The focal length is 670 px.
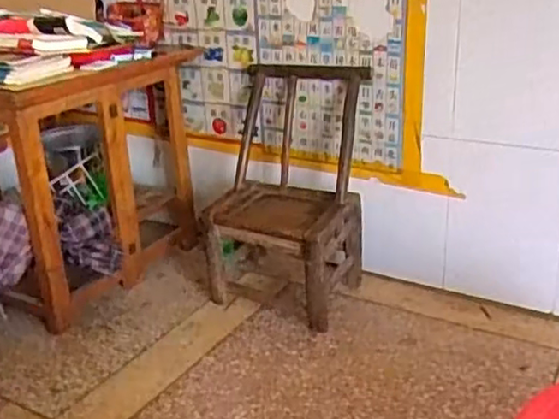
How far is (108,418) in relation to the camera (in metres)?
1.529

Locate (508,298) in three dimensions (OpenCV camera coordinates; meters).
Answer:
(0.673, 0.260, 1.946)

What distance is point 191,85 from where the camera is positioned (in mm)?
2228

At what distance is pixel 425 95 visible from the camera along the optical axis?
1839mm

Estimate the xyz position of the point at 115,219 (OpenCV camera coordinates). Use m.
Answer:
(-0.499, 0.030, 2.030)

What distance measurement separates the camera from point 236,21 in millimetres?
2059

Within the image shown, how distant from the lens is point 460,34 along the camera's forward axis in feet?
5.667

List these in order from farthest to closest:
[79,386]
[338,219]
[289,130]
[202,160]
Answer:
1. [202,160]
2. [289,130]
3. [338,219]
4. [79,386]

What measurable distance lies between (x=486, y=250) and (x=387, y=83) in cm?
56.7

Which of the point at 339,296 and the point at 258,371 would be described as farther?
the point at 339,296

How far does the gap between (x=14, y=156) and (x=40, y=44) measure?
0.310m

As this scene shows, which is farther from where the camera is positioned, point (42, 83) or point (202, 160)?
point (202, 160)

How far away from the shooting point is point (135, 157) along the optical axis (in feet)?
7.579

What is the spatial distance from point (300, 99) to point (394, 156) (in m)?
0.335

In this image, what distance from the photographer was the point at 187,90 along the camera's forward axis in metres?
2.231

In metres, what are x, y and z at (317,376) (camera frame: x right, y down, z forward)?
(0.094, 0.415, 1.652)

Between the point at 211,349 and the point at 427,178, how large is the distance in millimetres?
781

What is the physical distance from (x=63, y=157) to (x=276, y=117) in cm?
66.6

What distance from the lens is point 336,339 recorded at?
70.75 inches

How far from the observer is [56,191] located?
208.1 centimetres

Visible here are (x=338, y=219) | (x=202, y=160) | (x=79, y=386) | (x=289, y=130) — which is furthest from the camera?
(x=202, y=160)

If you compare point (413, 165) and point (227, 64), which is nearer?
point (413, 165)

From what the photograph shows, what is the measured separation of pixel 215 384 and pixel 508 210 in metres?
0.930
